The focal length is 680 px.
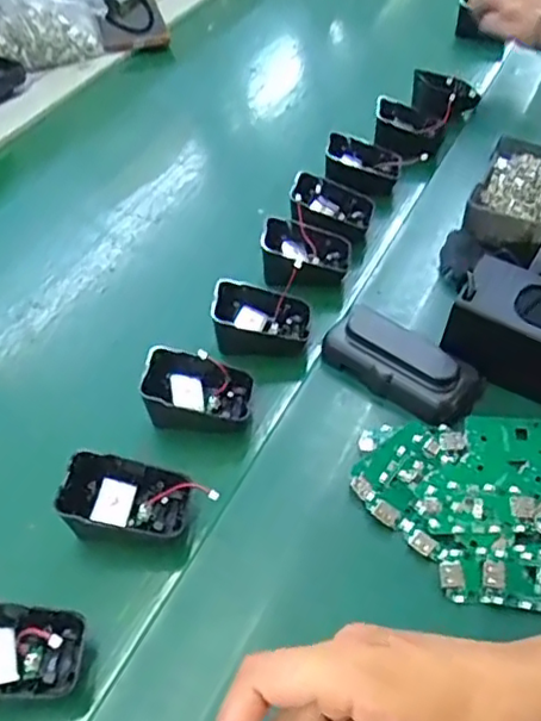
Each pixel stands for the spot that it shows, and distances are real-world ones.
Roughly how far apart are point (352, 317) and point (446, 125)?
304 mm

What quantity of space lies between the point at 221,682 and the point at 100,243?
1.271 feet

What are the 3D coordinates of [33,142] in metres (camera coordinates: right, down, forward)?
(-0.276, -0.255, 0.856)

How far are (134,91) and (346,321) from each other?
0.542 m

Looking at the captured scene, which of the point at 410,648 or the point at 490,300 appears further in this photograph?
the point at 490,300

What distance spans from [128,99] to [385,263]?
0.483 meters

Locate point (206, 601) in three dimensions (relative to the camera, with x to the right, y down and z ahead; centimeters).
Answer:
(-3.4, 12.9, 36.1)

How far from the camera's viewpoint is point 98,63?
831 millimetres

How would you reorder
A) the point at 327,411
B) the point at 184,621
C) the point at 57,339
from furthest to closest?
the point at 57,339 → the point at 327,411 → the point at 184,621

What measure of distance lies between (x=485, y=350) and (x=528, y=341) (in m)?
0.031

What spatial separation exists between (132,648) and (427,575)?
162mm

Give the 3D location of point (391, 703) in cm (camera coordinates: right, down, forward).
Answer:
(4.4, 12.6, 23.8)

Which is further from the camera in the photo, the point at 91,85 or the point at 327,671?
the point at 91,85

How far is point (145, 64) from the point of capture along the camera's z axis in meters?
0.855

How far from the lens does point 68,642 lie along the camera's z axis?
0.348 meters

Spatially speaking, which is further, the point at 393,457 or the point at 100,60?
the point at 100,60

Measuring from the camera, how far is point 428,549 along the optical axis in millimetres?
374

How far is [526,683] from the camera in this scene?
0.249 metres

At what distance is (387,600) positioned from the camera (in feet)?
1.193

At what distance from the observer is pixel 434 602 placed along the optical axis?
0.358m

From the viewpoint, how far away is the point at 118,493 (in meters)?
0.398

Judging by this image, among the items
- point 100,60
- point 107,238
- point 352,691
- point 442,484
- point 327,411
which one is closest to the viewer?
point 352,691

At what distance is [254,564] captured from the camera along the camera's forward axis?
1.253ft
